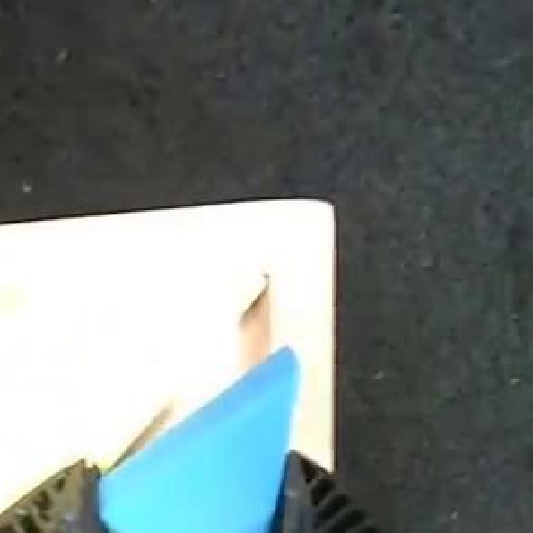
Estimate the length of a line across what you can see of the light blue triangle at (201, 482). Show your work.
Physical size ~ 2.4 cm
Edges: (116, 467), (277, 496)
Apparent size = sqrt((277 - 116)**2 + (496 - 467)**2) = 164 px
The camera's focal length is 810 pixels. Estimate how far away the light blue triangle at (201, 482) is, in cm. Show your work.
Depth = focal length * physical size / apparent size = 810 * 2.4 / 164 = 11.9 cm
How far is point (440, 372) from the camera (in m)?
0.151
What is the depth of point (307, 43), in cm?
12.5
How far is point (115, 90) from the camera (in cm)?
11.9
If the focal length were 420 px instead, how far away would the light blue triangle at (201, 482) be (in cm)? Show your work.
Depth = focal length * physical size / apparent size = 420 * 2.4 / 164 = 6.1 cm
